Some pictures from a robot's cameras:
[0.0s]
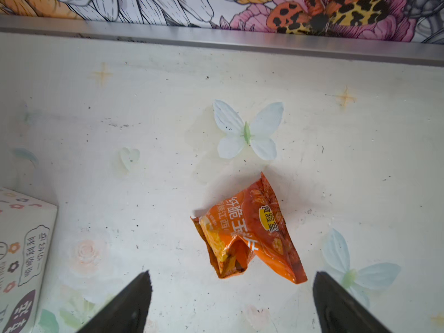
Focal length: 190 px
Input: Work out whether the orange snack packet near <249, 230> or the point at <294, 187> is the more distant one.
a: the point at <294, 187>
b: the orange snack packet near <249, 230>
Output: a
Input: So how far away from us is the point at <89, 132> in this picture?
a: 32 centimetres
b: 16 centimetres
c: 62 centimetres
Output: a
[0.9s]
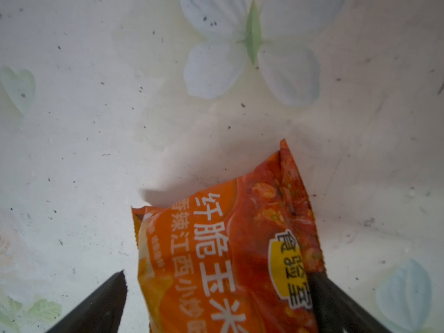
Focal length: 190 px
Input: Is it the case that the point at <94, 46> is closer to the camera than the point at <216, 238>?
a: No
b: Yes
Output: a
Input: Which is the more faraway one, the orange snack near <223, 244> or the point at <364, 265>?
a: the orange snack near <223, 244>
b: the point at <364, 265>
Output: b
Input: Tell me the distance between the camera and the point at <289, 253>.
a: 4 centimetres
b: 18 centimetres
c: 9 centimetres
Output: c
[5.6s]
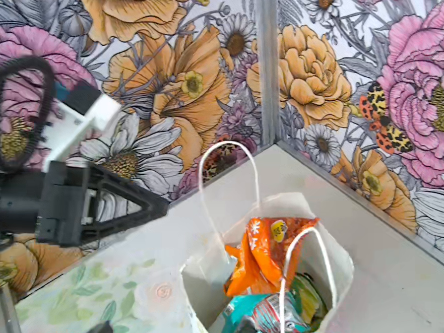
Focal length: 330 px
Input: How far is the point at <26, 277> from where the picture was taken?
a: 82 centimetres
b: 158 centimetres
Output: a
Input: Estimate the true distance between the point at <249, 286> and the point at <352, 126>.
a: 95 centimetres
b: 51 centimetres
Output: b
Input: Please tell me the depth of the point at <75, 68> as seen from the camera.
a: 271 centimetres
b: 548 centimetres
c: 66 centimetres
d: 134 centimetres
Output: c
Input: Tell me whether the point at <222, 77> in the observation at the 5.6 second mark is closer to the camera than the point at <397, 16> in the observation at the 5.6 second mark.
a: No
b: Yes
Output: a
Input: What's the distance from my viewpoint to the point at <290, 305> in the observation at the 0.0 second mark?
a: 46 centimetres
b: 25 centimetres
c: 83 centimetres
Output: b
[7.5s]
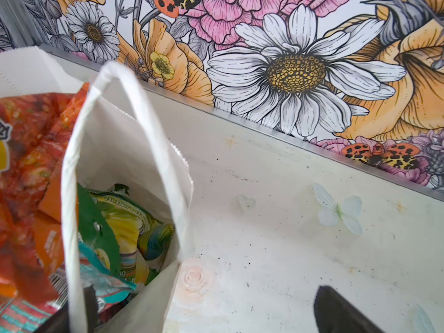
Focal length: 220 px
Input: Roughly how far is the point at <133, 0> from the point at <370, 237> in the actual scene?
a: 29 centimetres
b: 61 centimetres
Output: b
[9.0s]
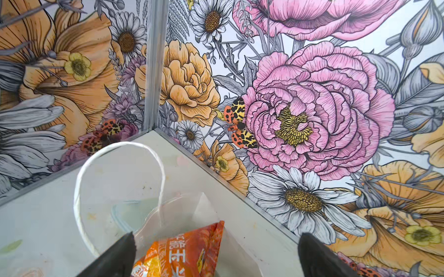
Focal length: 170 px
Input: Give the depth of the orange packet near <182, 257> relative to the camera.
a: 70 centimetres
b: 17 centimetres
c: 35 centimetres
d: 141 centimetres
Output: b
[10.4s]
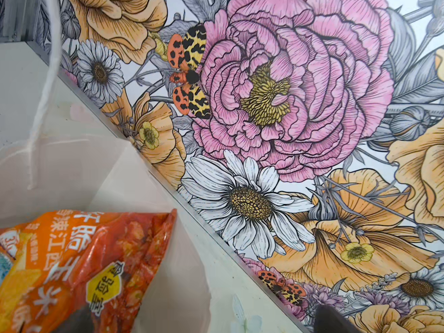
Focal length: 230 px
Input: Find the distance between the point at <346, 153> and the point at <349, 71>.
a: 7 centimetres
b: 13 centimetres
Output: b
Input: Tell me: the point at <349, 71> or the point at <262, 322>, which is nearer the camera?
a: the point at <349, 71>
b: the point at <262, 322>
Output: a
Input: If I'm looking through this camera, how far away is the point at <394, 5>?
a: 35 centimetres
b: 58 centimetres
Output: a
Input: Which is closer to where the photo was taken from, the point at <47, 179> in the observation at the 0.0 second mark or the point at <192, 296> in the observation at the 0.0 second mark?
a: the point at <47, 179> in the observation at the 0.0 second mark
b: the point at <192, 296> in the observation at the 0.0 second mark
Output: b
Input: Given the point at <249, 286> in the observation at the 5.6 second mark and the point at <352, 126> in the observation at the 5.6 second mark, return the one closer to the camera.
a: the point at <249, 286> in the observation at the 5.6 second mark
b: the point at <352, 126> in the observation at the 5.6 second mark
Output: a
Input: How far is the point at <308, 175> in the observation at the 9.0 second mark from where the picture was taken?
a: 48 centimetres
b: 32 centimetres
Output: a
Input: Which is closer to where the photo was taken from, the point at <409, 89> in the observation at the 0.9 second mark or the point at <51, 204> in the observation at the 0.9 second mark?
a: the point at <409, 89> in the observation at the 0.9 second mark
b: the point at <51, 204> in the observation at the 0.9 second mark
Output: a
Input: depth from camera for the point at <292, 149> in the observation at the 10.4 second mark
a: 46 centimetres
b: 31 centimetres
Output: a
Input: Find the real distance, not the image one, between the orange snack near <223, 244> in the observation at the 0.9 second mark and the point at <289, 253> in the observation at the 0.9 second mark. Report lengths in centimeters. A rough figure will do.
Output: 3 centimetres
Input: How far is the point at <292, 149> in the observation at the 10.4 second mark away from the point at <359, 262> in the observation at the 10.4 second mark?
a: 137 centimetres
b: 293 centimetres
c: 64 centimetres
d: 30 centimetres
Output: d
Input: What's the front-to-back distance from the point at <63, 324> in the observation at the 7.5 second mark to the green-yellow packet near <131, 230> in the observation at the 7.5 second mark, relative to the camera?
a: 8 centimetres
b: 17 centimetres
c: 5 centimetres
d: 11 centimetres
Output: b
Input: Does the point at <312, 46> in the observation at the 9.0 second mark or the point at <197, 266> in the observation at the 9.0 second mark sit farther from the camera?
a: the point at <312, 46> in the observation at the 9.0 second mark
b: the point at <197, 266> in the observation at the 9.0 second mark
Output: a
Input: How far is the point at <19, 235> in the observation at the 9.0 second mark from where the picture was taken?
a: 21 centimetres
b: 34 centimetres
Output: b
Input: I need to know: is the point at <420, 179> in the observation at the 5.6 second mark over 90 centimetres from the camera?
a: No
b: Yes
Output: a
